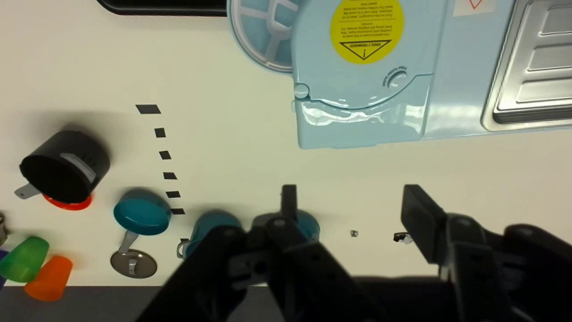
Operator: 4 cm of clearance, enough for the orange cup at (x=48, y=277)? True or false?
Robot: false
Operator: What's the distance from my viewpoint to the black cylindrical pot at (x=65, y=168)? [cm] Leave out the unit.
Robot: 53.6
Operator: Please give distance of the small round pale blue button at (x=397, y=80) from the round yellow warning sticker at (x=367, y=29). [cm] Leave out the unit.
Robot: 6.0
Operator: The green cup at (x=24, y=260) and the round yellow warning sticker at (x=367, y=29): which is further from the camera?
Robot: green cup
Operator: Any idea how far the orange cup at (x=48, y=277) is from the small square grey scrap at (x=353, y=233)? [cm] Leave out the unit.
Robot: 73.9
